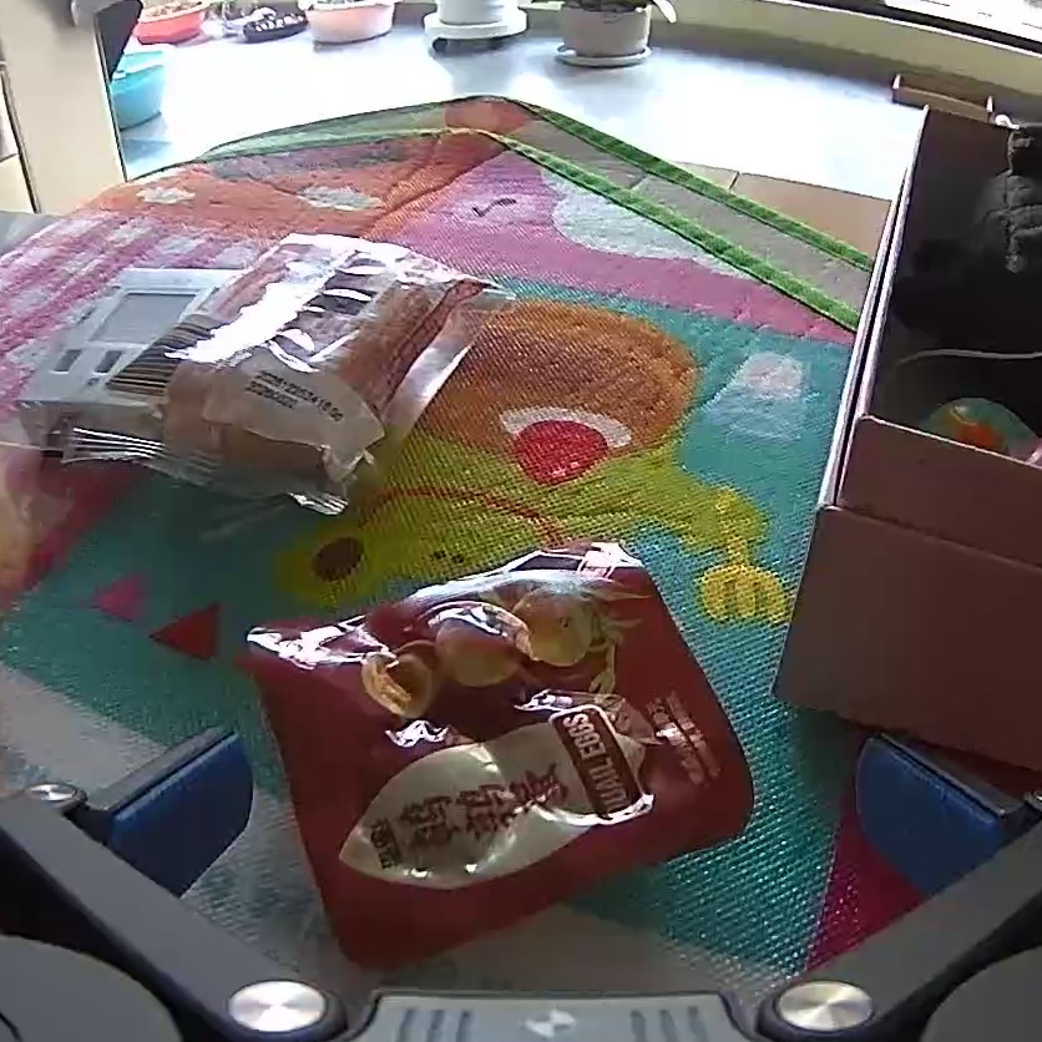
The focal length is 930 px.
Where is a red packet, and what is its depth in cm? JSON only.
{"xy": [507, 739], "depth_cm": 15.8}
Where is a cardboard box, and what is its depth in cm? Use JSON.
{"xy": [991, 605], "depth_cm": 14.3}
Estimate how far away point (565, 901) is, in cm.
15.2
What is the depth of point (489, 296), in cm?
27.3
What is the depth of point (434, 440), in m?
0.24
